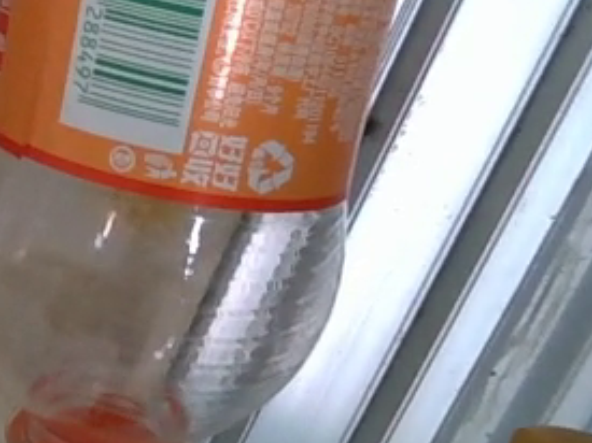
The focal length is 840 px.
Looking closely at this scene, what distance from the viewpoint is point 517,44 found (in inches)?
6.64

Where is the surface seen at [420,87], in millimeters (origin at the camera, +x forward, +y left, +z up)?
(168, -24, 26)

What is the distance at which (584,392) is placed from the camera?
7.85 inches

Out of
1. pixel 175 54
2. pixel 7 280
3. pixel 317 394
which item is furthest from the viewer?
pixel 317 394

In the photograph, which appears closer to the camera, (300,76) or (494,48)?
(300,76)

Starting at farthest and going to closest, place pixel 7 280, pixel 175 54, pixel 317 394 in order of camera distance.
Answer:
pixel 317 394 > pixel 7 280 > pixel 175 54

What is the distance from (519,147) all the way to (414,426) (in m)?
0.066

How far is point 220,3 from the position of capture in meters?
0.098

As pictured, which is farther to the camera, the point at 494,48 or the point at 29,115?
the point at 494,48

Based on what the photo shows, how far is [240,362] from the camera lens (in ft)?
0.581

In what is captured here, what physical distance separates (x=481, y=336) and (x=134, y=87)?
0.114m

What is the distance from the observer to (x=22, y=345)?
0.167 meters

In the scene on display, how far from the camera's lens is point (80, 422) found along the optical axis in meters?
0.142

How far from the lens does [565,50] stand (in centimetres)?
17.1

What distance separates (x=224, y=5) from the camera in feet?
0.324

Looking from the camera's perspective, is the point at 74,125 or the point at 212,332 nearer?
the point at 74,125

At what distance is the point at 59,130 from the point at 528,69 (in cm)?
10.3

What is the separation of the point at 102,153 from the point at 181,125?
1.0cm

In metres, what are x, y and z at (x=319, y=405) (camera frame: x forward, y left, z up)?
(0.187, -0.004, -0.039)

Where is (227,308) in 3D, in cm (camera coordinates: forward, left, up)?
(17.4, 1.4, -1.8)

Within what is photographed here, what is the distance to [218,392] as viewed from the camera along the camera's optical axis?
0.574 feet

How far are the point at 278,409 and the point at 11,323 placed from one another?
0.197ft

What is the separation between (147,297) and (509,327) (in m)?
0.078
